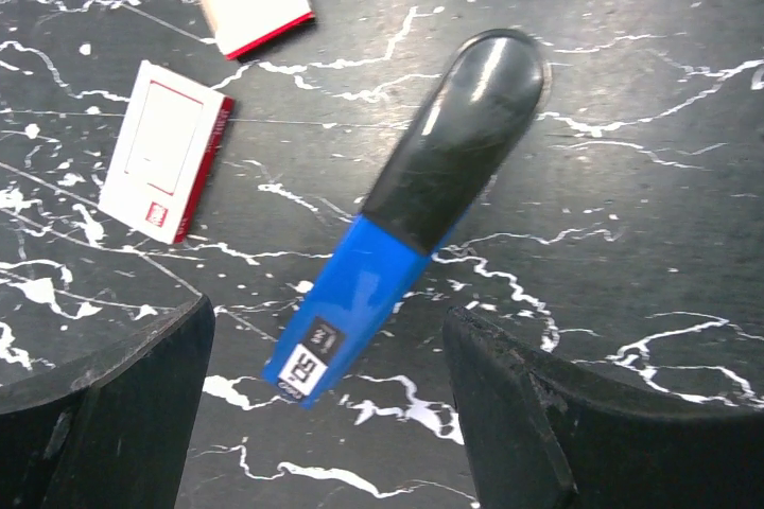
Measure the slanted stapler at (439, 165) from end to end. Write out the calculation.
Actual size ~ 14.2 cm
Endpoints: (283, 393), (529, 37)
Size in the image = sqrt((529 - 283)**2 + (393 - 37)**2) = 433 px
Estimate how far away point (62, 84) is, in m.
0.211
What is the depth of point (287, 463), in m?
0.221
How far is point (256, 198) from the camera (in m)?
0.200
